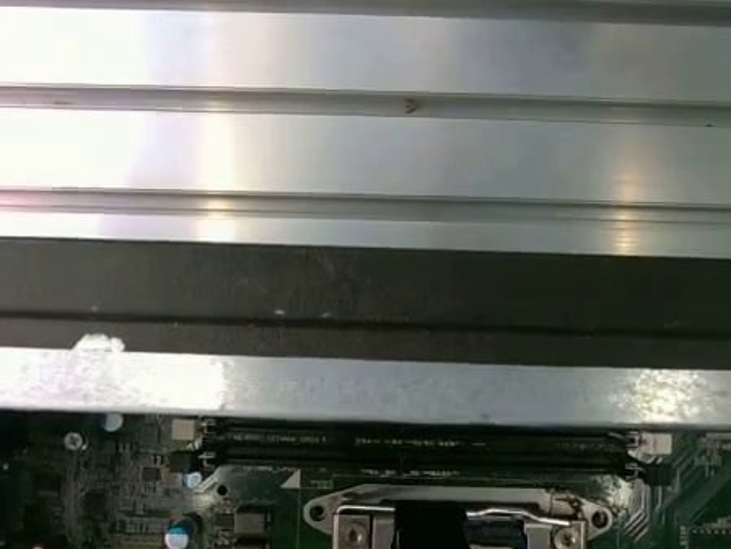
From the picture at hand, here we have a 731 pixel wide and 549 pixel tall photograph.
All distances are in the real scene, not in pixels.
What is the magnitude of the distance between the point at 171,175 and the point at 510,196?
0.427 feet

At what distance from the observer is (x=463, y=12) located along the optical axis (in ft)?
0.82

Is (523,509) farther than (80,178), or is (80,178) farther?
(80,178)

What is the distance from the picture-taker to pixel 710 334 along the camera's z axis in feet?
0.22

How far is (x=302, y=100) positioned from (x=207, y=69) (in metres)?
0.04

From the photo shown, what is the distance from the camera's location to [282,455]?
215 mm

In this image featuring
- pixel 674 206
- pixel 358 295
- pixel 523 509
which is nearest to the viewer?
pixel 358 295

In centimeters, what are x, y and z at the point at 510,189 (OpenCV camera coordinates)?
(5.6, -3.3, 24.8)

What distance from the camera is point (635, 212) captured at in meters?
0.25

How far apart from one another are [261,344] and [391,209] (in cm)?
18.5

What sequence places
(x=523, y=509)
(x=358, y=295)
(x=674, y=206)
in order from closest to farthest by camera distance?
(x=358, y=295) < (x=523, y=509) < (x=674, y=206)

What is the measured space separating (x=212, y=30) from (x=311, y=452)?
6.43 inches

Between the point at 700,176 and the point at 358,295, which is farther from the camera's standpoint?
the point at 700,176

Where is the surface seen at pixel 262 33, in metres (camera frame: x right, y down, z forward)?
(-0.040, -0.093, 0.252)

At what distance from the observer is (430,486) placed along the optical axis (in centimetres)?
21.2

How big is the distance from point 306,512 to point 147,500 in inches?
2.10

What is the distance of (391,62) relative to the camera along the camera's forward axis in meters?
0.25

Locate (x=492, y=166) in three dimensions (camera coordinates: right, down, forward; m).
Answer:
(0.049, -0.042, 0.249)

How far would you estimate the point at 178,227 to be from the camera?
249 millimetres

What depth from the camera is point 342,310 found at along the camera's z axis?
0.07 m

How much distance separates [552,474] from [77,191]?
0.20 metres

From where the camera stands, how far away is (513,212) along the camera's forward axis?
24.9cm

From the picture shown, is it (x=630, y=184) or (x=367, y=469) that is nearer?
(x=367, y=469)
